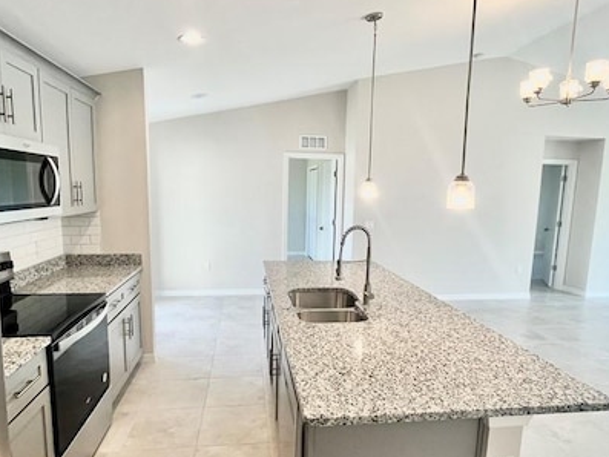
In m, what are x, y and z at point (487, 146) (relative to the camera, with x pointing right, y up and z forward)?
(2.54, 1.13, 5.90)

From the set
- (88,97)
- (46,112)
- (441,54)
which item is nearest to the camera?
(46,112)

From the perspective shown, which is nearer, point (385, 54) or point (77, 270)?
point (77, 270)

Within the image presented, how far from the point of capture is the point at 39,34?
7.76 feet

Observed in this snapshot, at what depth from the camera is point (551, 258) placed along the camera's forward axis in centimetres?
718

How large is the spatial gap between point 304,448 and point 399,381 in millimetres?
387

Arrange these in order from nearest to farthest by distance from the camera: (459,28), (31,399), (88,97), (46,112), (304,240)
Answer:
(31,399) → (46,112) → (88,97) → (459,28) → (304,240)

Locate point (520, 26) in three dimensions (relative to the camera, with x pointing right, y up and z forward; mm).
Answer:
(2206, 2051, 4386)

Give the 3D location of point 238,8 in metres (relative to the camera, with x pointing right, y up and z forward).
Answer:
(-0.38, 1.25, 2.43)

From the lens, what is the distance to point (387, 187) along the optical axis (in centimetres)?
571

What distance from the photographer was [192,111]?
551 cm

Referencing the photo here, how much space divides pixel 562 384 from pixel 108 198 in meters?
3.37

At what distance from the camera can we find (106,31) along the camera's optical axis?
249 cm

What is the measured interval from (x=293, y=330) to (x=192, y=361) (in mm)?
2227

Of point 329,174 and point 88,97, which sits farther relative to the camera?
point 329,174

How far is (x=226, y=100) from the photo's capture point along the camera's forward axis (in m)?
5.18

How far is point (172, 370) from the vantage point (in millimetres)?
3536

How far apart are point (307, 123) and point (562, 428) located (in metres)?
4.68

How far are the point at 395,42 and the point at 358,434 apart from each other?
367 centimetres

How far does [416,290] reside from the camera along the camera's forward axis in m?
2.74

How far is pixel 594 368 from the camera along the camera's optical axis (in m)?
3.85

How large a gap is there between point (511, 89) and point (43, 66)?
5610 millimetres

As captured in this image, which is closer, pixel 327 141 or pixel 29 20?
pixel 29 20
